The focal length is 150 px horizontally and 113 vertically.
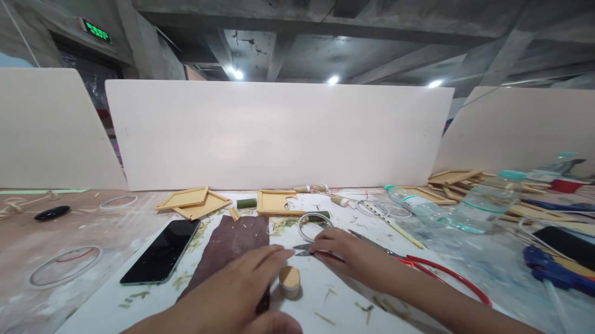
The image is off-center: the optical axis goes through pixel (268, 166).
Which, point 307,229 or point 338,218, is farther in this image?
point 338,218

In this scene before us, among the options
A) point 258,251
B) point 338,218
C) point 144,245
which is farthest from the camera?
point 338,218

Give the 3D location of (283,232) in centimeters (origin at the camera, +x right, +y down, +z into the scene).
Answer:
(3.7, 21.4, 35.7)

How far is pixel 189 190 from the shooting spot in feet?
1.81

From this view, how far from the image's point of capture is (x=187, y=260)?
28.6cm

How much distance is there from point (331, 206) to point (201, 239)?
38.5 cm

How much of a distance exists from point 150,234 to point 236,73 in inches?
211.62

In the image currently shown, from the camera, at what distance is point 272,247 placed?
23.2cm

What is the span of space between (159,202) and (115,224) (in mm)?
119

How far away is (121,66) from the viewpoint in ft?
6.27

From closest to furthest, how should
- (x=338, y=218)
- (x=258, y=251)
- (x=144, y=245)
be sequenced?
1. (x=258, y=251)
2. (x=144, y=245)
3. (x=338, y=218)

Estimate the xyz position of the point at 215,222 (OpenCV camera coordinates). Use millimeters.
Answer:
(-139, 199, 386)

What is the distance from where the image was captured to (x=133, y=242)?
13.19 inches

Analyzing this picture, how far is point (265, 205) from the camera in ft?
1.48

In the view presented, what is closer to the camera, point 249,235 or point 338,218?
point 249,235

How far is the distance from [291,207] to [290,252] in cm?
23.2

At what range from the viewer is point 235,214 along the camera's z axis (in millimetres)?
412

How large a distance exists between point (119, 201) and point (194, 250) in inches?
16.10

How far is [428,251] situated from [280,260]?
0.36 meters

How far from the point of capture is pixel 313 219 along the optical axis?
391 millimetres

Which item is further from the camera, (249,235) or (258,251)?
(249,235)

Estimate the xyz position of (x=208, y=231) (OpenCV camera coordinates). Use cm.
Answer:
(-14.7, 21.2, 35.7)

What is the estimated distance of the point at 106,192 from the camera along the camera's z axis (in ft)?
1.85
